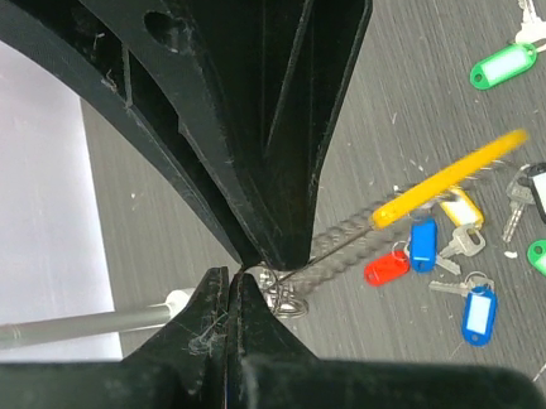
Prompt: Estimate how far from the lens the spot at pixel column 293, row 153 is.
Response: 5.2 inches.

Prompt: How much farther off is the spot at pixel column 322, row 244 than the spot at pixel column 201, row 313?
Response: My estimate is 15.7 inches.

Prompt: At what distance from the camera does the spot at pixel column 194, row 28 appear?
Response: Approximately 3.5 inches.

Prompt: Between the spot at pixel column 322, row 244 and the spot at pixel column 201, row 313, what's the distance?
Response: approx 15.9 inches

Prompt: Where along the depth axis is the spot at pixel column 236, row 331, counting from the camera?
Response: Depth: 3.7 inches.

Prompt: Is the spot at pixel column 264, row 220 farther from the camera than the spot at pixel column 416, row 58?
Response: Nope.

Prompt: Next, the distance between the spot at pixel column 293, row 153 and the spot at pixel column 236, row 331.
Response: Around 2.2 inches, point to point.

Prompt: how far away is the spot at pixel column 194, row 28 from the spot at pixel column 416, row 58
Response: Roughly 15.3 inches in a straight line.

